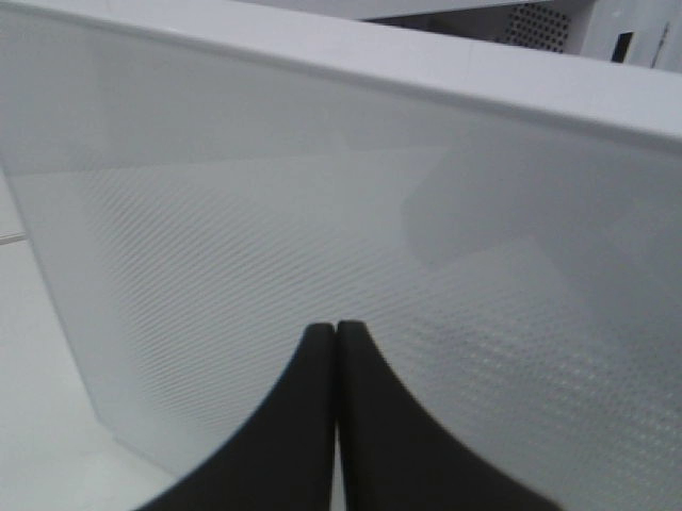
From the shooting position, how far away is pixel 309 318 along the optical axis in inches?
6.62

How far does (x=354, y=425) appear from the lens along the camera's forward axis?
0.263ft

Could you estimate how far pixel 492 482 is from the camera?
0.063 metres

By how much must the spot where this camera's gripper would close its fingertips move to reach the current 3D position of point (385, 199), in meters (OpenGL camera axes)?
(0.012, 0.040, -0.010)

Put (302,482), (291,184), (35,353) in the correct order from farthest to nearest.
1. (35,353)
2. (291,184)
3. (302,482)

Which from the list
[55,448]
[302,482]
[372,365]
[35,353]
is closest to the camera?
[302,482]

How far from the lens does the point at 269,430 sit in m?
0.077

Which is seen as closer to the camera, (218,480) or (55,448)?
(218,480)

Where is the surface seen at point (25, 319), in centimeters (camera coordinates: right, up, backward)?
(-23.8, -6.7, -40.3)

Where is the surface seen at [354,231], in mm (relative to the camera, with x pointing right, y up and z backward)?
(4, 0, -141)

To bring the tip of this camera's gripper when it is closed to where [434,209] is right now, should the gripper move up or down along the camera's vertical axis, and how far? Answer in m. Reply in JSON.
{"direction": "up", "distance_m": 0.037}

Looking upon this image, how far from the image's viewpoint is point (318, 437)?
76 millimetres

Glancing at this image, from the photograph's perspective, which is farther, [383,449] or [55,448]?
[55,448]

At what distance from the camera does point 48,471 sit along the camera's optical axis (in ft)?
0.994

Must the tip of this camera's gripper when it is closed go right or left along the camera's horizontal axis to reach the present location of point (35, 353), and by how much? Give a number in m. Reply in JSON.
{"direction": "left", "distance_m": 0.214}

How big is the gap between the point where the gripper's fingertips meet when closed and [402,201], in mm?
43

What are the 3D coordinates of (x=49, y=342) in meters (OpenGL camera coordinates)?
(-0.209, -0.080, -0.383)

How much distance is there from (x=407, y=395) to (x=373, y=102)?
65mm

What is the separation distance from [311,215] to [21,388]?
308mm

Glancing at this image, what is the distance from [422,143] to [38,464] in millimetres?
310

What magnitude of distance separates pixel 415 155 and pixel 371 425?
0.210 ft

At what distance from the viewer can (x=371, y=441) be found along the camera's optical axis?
0.074 m

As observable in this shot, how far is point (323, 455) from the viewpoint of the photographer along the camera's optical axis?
0.072 meters

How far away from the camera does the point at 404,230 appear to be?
13.3 cm

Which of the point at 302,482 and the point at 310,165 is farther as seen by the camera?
the point at 310,165

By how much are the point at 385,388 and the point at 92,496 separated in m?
0.274

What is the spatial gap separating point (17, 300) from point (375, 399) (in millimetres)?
426
